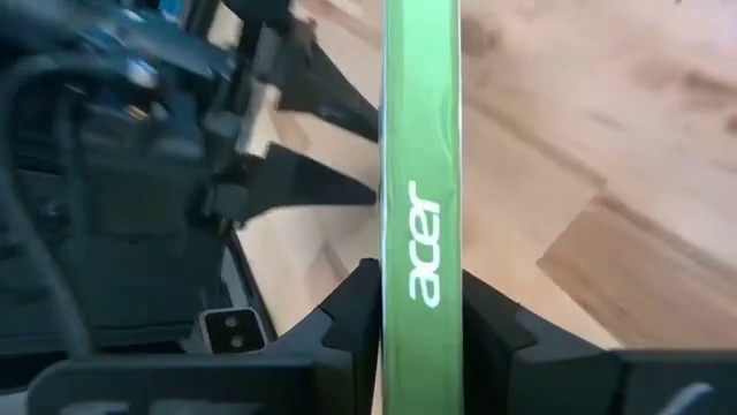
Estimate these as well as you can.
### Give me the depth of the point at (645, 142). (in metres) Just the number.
0.135

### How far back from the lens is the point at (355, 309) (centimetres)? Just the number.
7.3

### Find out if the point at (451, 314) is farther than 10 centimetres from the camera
nope

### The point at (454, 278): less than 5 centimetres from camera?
nope

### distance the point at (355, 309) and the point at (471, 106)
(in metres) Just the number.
0.149

